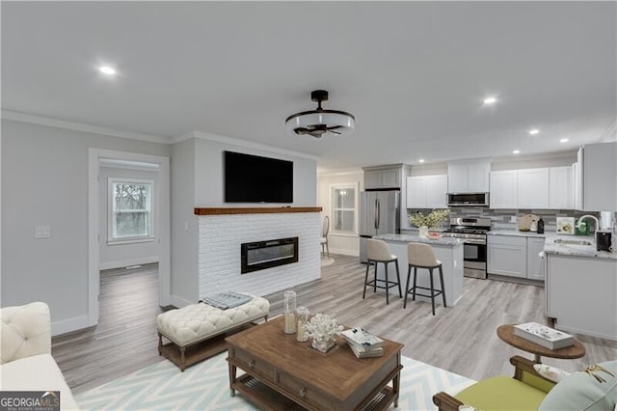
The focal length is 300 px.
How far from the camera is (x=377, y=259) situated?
438cm

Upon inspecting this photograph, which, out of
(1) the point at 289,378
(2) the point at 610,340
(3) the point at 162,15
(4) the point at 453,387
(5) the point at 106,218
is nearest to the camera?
(3) the point at 162,15

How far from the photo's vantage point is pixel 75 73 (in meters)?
2.18

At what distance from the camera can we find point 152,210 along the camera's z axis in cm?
747

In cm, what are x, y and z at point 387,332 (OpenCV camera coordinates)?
(90, 145, 340)

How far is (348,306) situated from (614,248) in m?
3.20

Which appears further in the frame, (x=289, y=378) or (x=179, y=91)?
(x=179, y=91)

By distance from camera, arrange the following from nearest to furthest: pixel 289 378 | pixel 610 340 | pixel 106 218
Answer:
pixel 289 378 → pixel 610 340 → pixel 106 218

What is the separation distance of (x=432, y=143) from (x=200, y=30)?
3970mm

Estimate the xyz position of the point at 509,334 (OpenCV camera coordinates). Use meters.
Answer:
(1.23, 0.79, 1.81)

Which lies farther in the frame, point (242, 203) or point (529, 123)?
point (242, 203)

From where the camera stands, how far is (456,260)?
171 inches

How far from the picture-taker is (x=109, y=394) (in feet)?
7.59

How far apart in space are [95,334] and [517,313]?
5300 mm

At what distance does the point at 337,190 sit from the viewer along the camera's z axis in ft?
28.9

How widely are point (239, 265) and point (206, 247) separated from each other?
634 millimetres

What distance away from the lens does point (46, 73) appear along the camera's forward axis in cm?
217

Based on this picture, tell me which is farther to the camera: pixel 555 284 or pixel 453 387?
pixel 555 284

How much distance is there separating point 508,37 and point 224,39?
163 cm

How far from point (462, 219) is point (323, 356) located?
5639mm

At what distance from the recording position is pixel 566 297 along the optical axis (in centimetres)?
345

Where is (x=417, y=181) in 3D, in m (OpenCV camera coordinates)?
(2.56, -0.55, 6.93)

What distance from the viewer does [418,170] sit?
731 centimetres
